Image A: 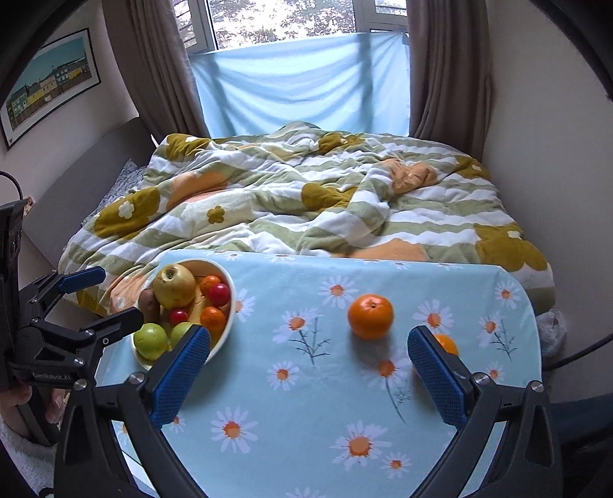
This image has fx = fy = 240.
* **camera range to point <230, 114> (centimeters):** 129
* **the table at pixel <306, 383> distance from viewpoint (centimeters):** 26
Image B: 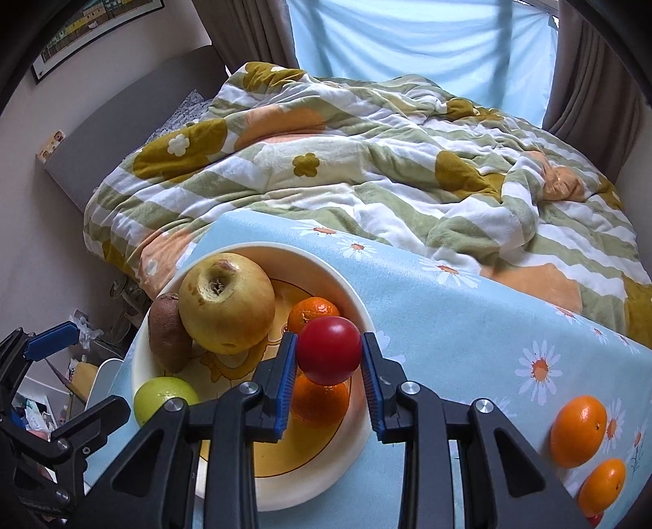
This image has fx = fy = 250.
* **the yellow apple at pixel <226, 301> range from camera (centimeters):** 14
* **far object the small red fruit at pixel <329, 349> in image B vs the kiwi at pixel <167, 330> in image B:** kiwi
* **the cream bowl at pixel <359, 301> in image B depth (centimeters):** 16
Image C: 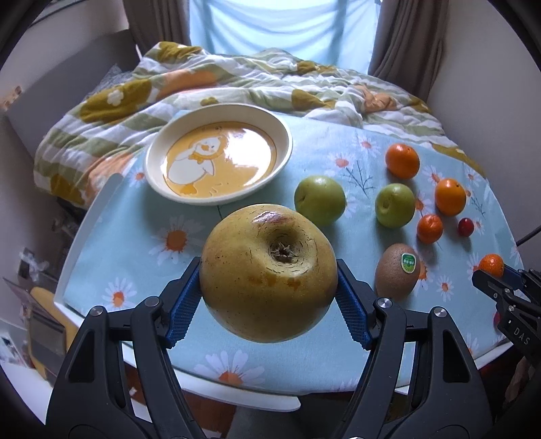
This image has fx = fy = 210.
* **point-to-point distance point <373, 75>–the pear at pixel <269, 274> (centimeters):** 157
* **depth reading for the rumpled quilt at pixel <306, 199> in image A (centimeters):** 72
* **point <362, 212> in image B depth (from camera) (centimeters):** 44
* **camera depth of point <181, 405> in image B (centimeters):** 7
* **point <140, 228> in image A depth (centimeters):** 77
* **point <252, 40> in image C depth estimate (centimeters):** 113
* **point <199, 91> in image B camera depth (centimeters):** 91
